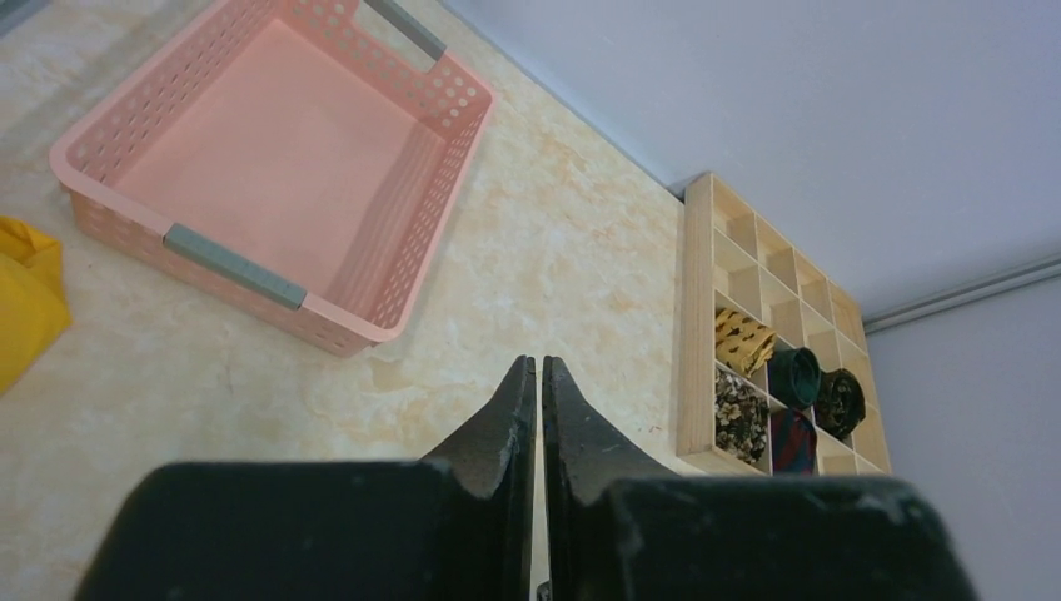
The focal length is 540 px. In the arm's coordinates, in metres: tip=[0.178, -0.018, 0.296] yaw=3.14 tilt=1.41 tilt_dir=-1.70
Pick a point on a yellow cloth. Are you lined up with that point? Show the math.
Yellow cloth: pixel (25, 301)
Spot straight below the gripper: (272, 499)
Error right in the picture ≈ -0.150 m
Error up in the picture ≈ 0.079 m
Picture right, in the arm's axes = (cos(yaw), sin(yaw)) = (cos(3.14), sin(3.14)) = (-1.000, 0.002)
Picture up, in the arm's axes = (-sin(yaw), cos(yaw)) = (-0.002, -1.000)
Move = error right * picture right + error up * picture up = -0.150 * (-1.000, 0.002) + 0.079 * (-0.002, -1.000) = (0.150, -0.079) m
Goal = tip + move = (0.178, -0.018) + (0.150, -0.079) = (0.328, -0.097) m
Length of the move = sqrt(0.150^2 + (-0.079)^2) = 0.170 m
Lined up (within 0.02 m)? 0.170 >= 0.02, so no
